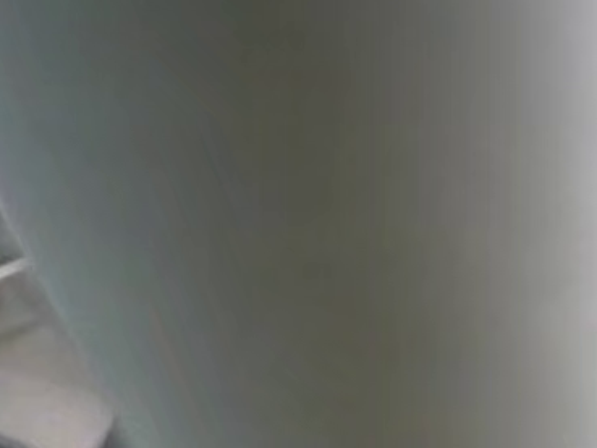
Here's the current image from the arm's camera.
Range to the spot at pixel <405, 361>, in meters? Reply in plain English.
Seen from the camera, the spot at pixel <405, 361> lies at a depth of 0.049 m.
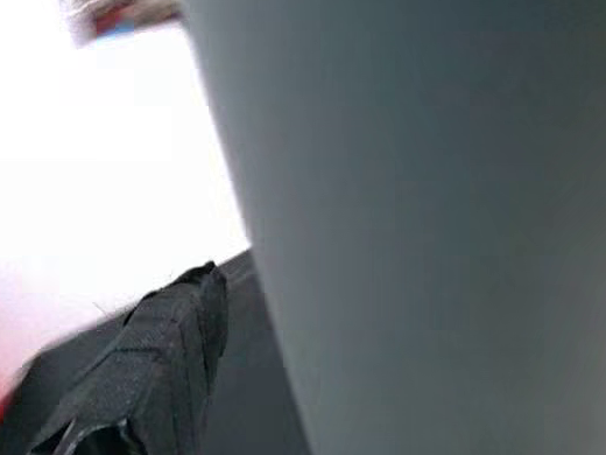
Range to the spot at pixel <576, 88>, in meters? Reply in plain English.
Seen from the camera, the spot at pixel <576, 88> lies at a depth of 0.033 m.
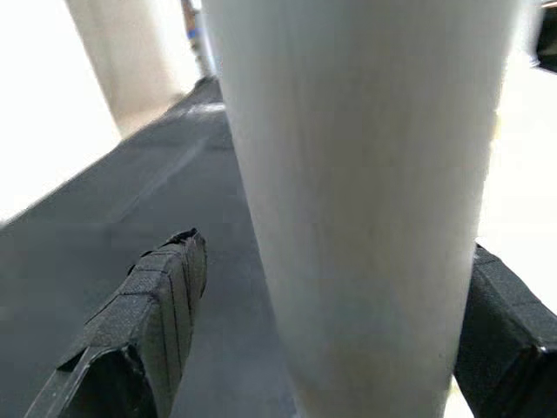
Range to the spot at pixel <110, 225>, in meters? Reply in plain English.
Seen from the camera, the spot at pixel <110, 225> lies at a depth of 0.391 m.
